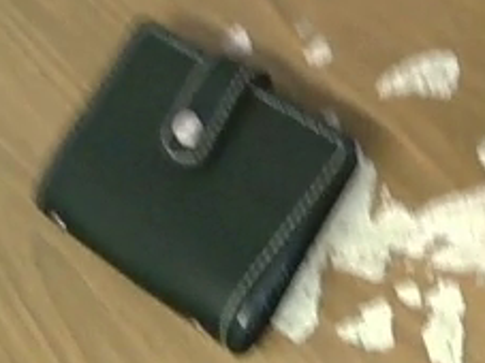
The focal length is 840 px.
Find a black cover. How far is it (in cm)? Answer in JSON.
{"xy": [208, 203], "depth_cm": 26.2}
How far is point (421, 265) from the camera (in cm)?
25.0
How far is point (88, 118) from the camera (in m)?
0.296
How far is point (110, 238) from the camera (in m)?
0.276
